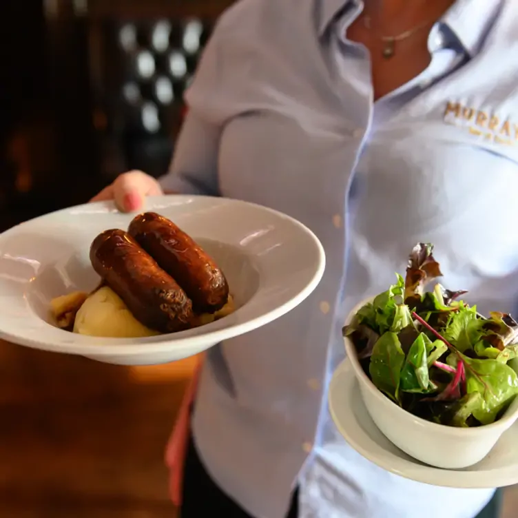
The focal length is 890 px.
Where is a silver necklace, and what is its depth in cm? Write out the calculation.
Pixel: (396, 38)
Endpoints: (380, 39), (431, 22)
Size in the image = √((431 − 380)² + (39 − 22)²) = 54 px
Real size ≈ 5.4 cm
Depth = focal length × real size ÷ size in the image = 890 × 5.4 ÷ 54 = 89.0 cm
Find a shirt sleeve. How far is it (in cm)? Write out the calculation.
Pixel: (204, 118)
Endpoints: (187, 193), (230, 7)
Size in the image = √((230 − 187)² + (193 − 7)²) = 191 px
Real size ≈ 20.8 cm
Depth = focal length × real size ÷ size in the image = 890 × 20.8 ÷ 191 = 96.9 cm
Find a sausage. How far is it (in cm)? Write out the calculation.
Pixel: (140, 282)
Endpoints: (97, 236), (185, 328)
Size in the image = √((185 − 97)² + (328 − 236)²) = 127 px
Real size ≈ 10.3 cm
Depth = focal length × real size ÷ size in the image = 890 × 10.3 ÷ 127 = 72.2 cm
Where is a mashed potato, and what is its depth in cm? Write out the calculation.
Pixel: (111, 315)
Endpoints: (52, 312), (231, 312)
Size in the image = 231 − 52 = 179 px
Real size ≈ 14.5 cm
Depth = focal length × real size ÷ size in the image = 890 × 14.5 ÷ 179 = 72.1 cm
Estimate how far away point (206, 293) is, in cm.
72.7
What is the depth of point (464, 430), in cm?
66.3
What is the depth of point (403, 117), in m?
0.83
